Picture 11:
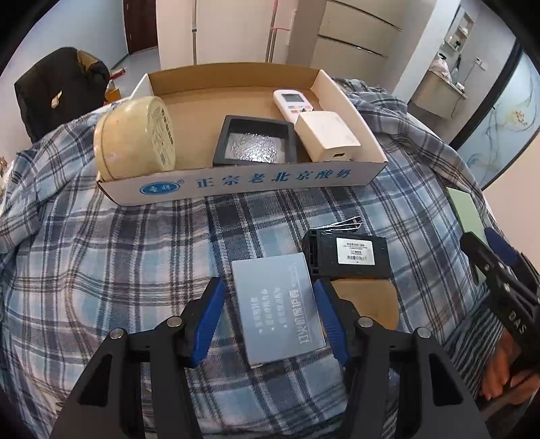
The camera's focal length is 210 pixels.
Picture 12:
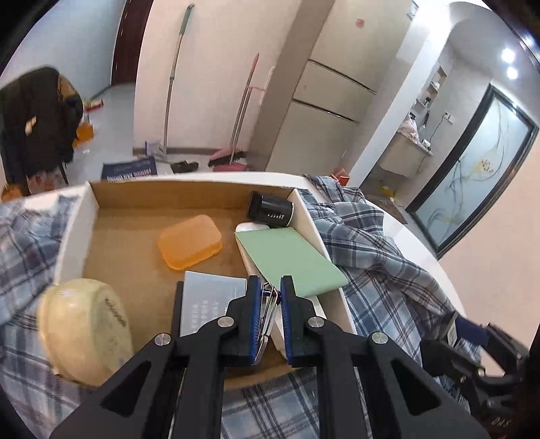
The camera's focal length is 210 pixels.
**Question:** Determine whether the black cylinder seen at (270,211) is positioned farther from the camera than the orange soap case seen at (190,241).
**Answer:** Yes.

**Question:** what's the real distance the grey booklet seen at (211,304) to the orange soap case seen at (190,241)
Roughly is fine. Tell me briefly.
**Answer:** Close to 67 millimetres.

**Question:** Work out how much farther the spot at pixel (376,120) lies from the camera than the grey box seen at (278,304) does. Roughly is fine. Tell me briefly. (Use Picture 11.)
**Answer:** Roughly 109 millimetres farther from the camera.

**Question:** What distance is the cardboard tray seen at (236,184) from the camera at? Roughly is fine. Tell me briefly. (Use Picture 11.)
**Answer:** About 151 millimetres.

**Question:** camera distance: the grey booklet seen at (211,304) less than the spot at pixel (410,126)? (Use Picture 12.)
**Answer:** Yes.

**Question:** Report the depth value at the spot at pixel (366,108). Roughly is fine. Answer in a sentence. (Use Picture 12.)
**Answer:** It's 1047 millimetres away.

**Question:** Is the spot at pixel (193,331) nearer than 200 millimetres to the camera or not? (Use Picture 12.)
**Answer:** Yes.

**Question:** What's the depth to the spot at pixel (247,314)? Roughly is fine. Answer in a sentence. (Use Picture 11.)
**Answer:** Its depth is about 109 millimetres.

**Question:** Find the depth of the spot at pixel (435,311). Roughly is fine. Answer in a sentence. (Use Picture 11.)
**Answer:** Its depth is about 142 millimetres.

